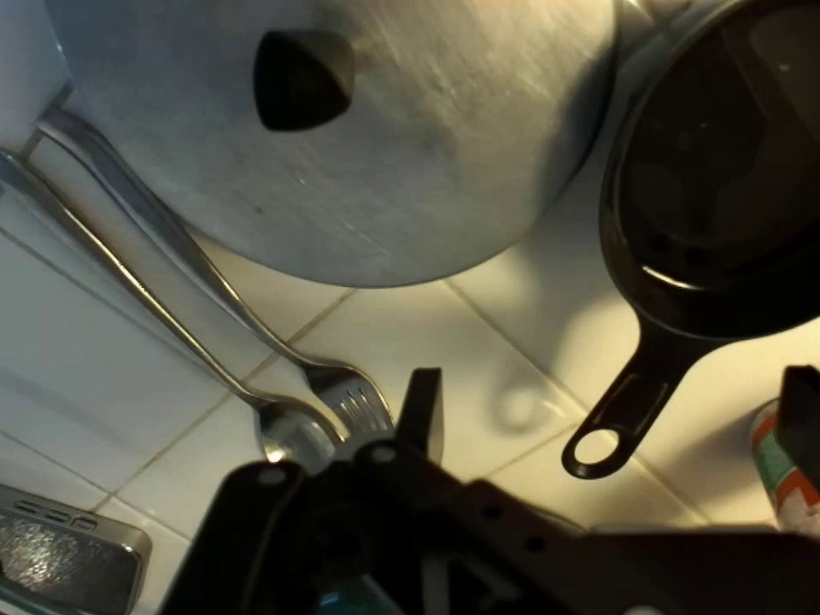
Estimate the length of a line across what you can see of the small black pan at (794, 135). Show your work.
Physical size ≈ 8.3 cm
Opposite edges: (647, 90), (814, 317)
Apparent size = sqrt((814 - 647)^2 + (317 - 90)^2) = 282 px
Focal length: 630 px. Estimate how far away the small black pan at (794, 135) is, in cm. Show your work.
Distance from the camera = focal length * physical size / apparent size = 630 * 8.3 / 282 = 18.5 cm
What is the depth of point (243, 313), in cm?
24.8
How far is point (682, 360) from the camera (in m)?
0.196
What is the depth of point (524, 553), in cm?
8.3
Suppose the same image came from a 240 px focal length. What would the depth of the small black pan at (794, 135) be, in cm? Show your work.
Distance from the camera = focal length * physical size / apparent size = 240 * 8.3 / 282 = 7.1 cm
